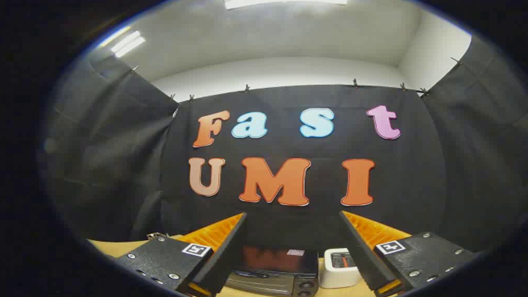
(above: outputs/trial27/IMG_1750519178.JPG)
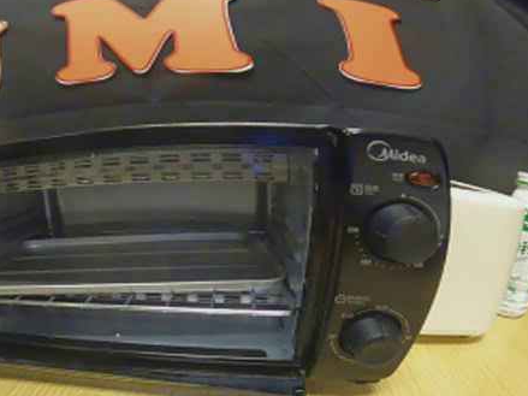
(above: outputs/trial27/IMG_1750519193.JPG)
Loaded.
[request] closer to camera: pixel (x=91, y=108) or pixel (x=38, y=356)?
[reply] Pixel (x=38, y=356)
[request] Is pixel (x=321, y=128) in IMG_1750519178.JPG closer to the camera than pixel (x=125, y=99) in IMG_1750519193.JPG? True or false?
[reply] False
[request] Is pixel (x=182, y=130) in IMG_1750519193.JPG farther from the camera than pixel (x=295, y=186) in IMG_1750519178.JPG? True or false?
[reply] False
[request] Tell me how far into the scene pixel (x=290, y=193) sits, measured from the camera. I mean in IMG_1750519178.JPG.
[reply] 858 mm
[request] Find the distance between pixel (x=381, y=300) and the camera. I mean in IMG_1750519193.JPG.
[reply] 202 mm
